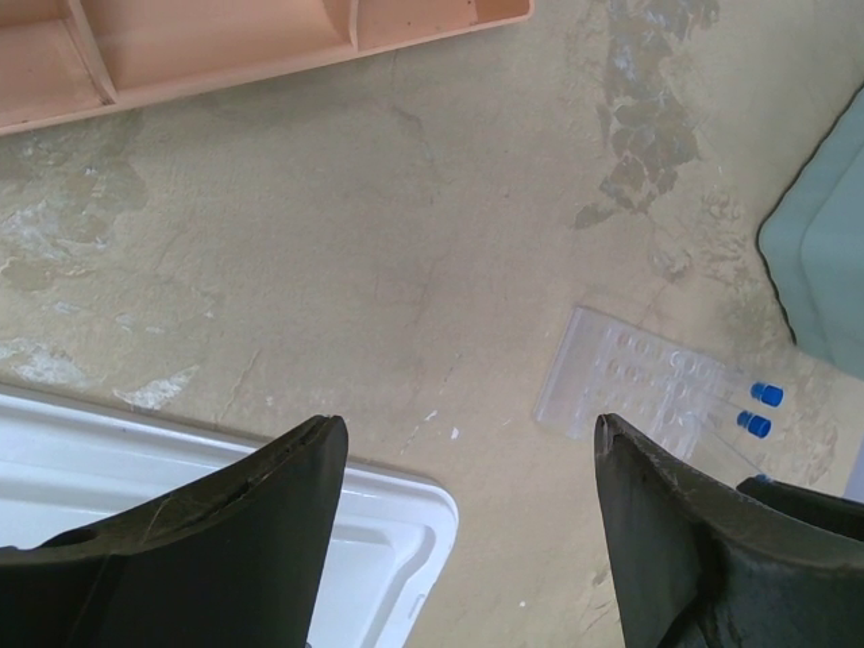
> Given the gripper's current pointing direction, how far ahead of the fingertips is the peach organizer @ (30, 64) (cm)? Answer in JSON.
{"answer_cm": 10.1}
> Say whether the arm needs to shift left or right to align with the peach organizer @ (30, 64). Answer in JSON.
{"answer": "left"}
